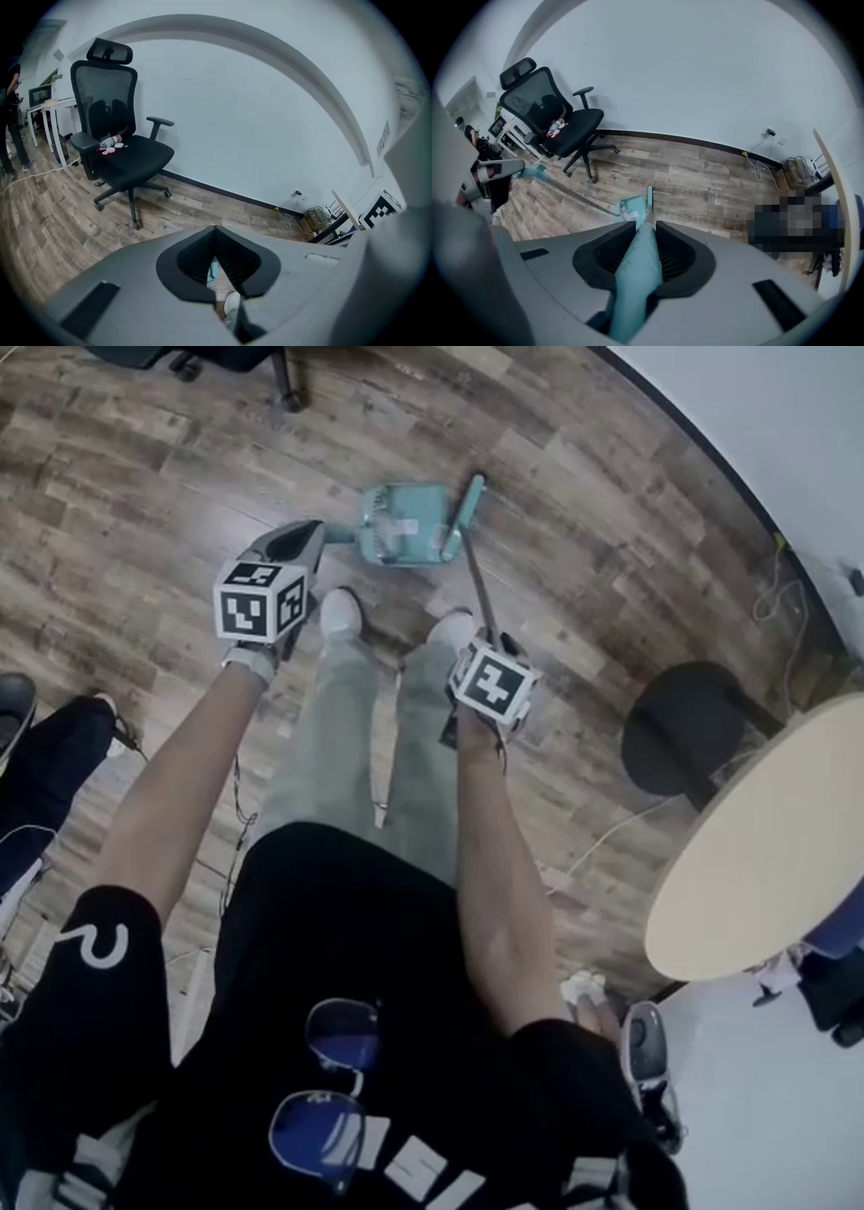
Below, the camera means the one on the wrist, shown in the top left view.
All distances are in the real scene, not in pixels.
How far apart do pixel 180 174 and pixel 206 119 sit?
63.7cm

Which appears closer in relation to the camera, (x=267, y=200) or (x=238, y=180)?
(x=238, y=180)

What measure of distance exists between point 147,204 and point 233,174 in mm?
865

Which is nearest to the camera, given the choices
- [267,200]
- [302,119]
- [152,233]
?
[152,233]

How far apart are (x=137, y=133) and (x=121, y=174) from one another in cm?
71.3

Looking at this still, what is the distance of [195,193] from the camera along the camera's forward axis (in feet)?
3.563

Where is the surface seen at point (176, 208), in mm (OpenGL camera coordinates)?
(-346, -308, -861)

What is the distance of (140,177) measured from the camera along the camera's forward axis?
47.5cm

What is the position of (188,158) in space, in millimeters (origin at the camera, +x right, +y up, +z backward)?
(-277, 151, -997)

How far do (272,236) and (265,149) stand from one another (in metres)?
0.929

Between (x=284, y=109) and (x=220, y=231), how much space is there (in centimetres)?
100.0

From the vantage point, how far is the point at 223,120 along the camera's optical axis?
0.775 m

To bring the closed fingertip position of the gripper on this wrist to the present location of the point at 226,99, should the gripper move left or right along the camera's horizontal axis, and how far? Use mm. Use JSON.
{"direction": "right", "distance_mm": 76}

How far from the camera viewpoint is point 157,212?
760 millimetres

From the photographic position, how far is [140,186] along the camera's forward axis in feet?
2.469

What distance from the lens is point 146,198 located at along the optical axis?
81.4 centimetres

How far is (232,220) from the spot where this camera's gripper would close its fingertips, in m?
0.960

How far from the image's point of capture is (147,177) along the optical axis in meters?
0.520

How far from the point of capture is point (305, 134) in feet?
2.451

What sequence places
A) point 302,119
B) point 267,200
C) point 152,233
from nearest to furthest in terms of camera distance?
point 152,233 < point 302,119 < point 267,200

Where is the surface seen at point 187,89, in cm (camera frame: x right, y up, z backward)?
(-22.4, 66.7, -66.0)

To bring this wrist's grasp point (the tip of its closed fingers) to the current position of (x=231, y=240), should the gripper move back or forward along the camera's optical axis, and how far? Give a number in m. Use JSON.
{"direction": "back", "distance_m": 0.031}

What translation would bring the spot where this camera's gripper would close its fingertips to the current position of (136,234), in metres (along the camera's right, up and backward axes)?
(-0.569, -0.378, -0.445)

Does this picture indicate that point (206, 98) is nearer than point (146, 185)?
Yes

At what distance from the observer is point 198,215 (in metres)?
0.884

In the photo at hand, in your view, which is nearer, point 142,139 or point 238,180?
point 142,139

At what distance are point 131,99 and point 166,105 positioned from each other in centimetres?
30.3
